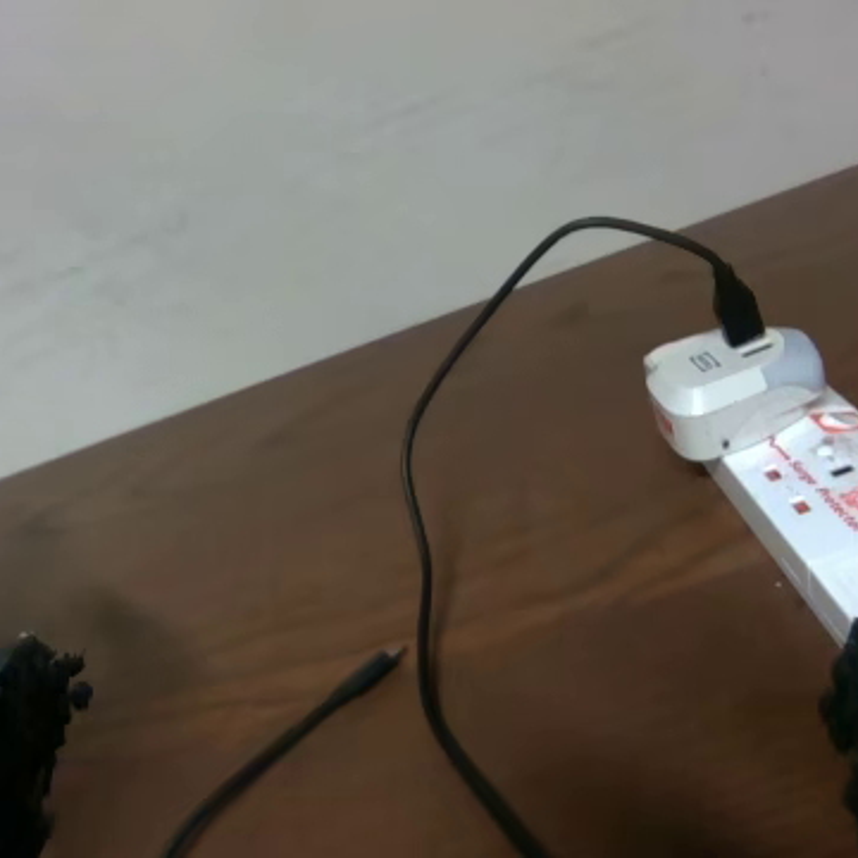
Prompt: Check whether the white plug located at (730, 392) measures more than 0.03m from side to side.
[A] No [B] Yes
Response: B

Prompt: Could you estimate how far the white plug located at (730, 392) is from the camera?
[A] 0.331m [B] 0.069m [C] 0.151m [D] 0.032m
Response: A

